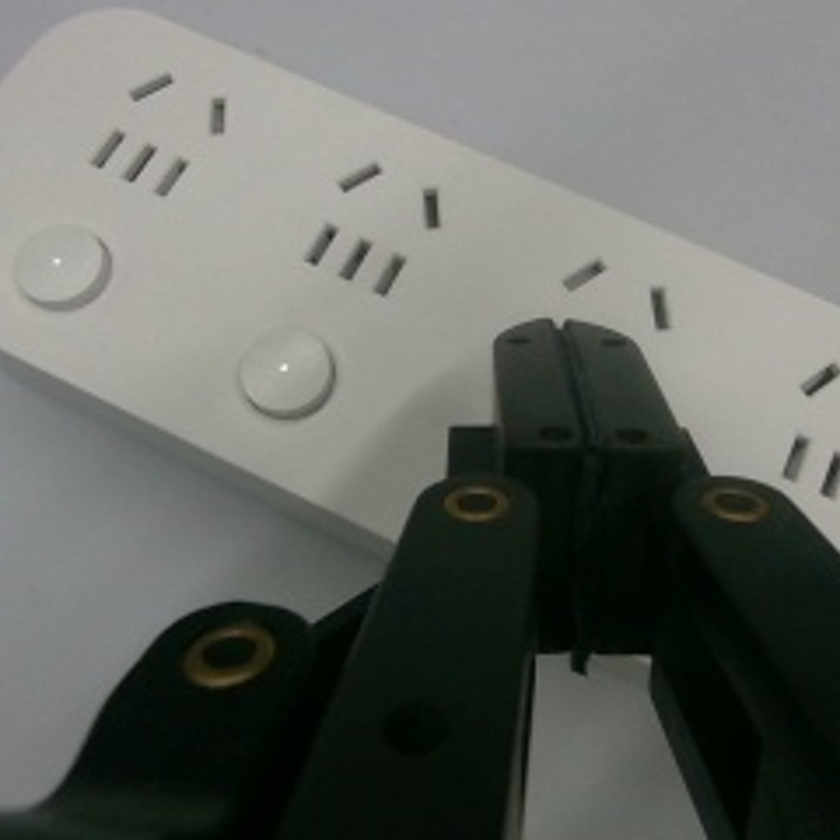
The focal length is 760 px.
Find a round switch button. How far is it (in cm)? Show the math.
Position in the image: (285, 358)
Opposite edges: (239, 374), (334, 374)
Size in the image = 334 − 239 = 95 px
Real size ≈ 1.5 cm
Distance = focal length × real size ÷ size in the image = 760 × 1.5 ÷ 95 = 12.0 cm
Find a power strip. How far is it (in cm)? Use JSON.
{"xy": [229, 253], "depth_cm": 12.6}
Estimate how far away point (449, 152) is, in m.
0.133
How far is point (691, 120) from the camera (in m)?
0.176
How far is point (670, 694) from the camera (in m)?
0.080
